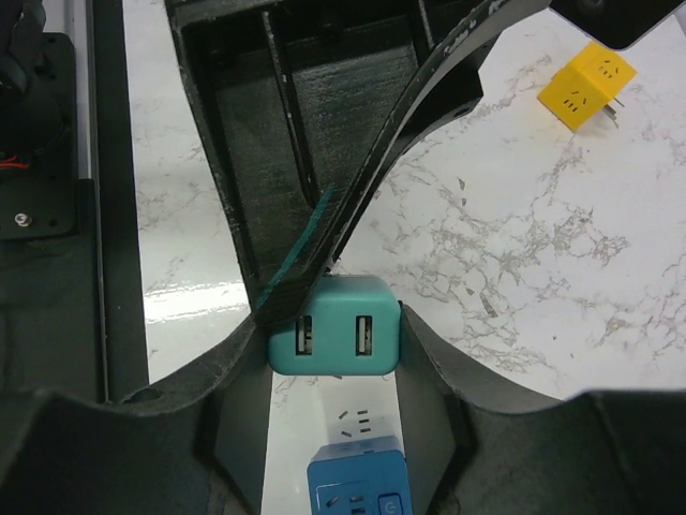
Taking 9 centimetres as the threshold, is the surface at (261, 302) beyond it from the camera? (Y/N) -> Y.
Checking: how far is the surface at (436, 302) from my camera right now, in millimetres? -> Approximately 383 millimetres.
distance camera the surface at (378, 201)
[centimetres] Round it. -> Its depth is about 40 centimetres.
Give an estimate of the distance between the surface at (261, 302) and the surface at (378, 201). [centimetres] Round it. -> Somewhere around 30 centimetres.
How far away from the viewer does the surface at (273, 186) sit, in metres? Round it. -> I'd estimate 0.11 metres.
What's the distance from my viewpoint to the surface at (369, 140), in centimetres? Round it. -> 11 centimetres from the camera.
